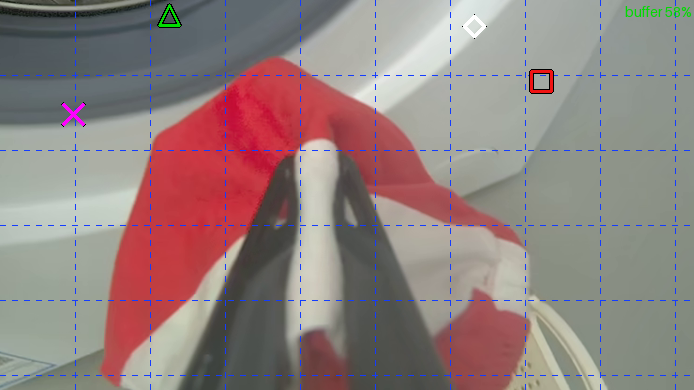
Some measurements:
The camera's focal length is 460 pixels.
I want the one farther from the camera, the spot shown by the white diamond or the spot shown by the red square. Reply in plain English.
It's the spot shown by the red square.
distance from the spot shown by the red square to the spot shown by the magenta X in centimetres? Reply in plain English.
33.7 centimetres
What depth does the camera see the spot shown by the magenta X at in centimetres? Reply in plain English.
Somewhere near 24.3 centimetres.
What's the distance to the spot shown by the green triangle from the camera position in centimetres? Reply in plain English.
Looks like 27.4 centimetres.
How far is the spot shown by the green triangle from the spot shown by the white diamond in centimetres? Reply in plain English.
Estimated: 19.1 centimetres.
